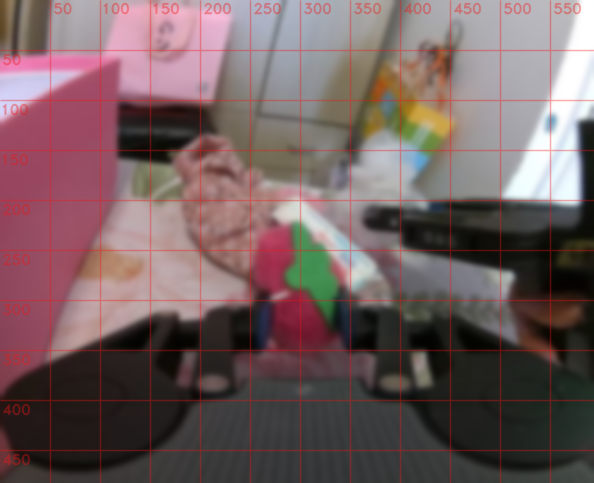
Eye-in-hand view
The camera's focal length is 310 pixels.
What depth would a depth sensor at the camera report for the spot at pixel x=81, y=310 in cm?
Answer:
Estimated at 14 cm.
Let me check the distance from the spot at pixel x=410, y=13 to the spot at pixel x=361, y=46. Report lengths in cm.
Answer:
About 20 cm.
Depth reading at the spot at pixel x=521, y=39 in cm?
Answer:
I'd say 38 cm.
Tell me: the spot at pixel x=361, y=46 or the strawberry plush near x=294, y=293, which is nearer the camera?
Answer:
The strawberry plush near x=294, y=293 is nearer.
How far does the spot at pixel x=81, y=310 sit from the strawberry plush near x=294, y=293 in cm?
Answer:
It comes to 12 cm.
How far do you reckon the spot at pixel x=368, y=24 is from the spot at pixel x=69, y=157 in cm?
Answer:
My estimate is 99 cm.
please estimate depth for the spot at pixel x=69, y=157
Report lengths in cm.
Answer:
Around 13 cm.
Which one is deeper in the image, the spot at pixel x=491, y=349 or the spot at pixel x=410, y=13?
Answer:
The spot at pixel x=410, y=13, I'd say.
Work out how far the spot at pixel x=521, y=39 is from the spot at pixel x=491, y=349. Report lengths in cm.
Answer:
It comes to 64 cm.
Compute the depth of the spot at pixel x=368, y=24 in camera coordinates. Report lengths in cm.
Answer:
Looks like 80 cm.
